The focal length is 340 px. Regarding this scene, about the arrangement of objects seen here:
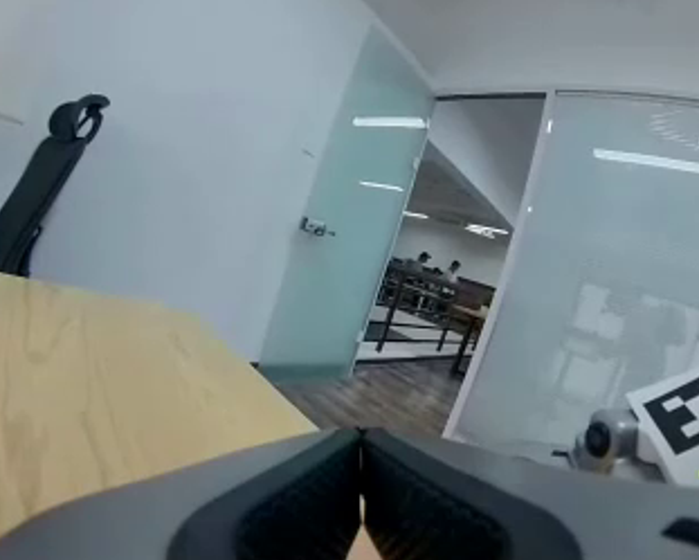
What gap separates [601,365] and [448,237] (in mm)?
2915

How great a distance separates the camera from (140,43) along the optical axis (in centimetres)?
107.1

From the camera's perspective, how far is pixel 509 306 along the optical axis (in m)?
1.842

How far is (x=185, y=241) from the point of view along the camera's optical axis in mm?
1468

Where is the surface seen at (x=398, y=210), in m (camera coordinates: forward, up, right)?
(2.411, 0.506, 0.359)

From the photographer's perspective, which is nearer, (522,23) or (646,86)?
(646,86)

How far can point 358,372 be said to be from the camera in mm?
2741

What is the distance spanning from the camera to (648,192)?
140.5 cm

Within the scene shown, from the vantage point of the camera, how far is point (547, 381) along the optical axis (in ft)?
5.401

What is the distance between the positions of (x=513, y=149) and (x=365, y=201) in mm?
2251

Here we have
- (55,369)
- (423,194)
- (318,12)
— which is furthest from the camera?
(423,194)

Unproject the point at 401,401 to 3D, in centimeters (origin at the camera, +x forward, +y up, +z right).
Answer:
(239.6, -89.0, 37.6)

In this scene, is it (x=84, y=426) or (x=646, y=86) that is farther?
(x=646, y=86)

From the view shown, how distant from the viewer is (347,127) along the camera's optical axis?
75.18 inches

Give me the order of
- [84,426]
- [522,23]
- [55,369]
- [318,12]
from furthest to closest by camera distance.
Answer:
[522,23]
[318,12]
[55,369]
[84,426]

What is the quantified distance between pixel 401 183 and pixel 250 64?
130.1cm

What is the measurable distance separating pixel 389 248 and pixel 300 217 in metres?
0.825

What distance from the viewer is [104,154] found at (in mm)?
1125

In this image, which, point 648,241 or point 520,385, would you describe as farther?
point 520,385

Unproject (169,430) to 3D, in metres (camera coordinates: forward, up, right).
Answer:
(0.249, -0.125, -0.147)

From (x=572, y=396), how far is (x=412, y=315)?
272.1cm

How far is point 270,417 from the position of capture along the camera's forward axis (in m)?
0.335

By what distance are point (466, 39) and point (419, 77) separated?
546 millimetres
